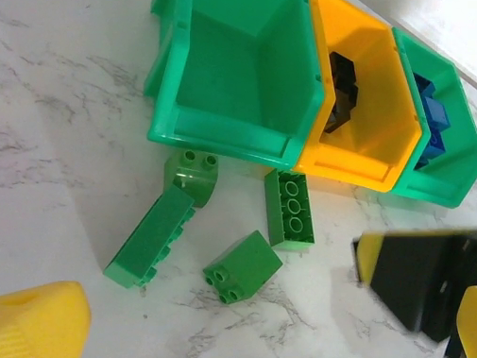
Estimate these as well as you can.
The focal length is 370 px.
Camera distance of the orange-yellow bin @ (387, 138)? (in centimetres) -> 37.7 centimetres.
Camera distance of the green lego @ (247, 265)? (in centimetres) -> 25.0 centimetres.
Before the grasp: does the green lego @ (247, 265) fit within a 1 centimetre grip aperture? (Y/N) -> N.
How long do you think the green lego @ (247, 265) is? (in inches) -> 1.9 inches.
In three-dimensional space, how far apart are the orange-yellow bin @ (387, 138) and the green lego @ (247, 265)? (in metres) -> 0.212 metres.
